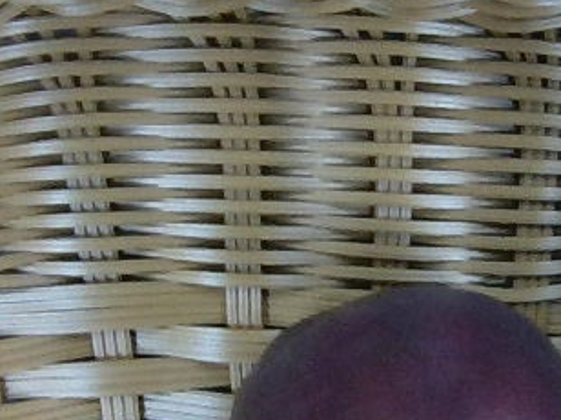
Input: Estimate the distance between the camera and the point at (239,150). Reply in plain English.
Output: 189 millimeters.
Input: Estimate the distance between the camera and the point at (46,339). Reply in plain English.
Output: 199 millimeters.
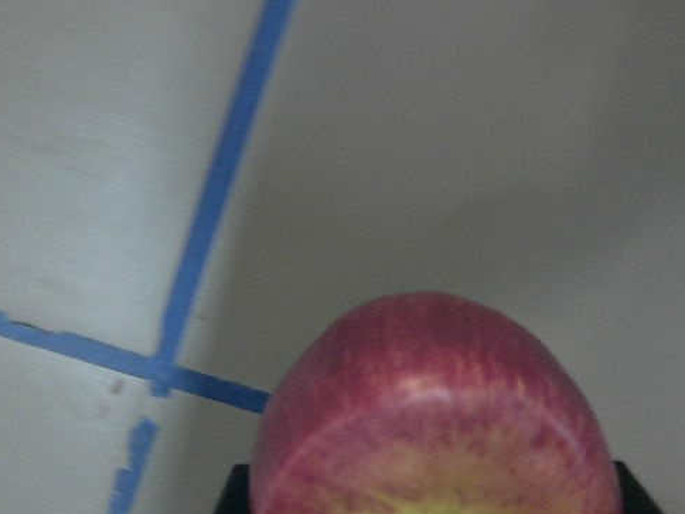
Input: Estimate the distance between the camera and the point at (614,147). Reply in plain English.
Output: 236 millimeters.
Input: Estimate the distance between the camera and the apple @ (435,448). Reply in plain English.
Output: 134 millimeters.
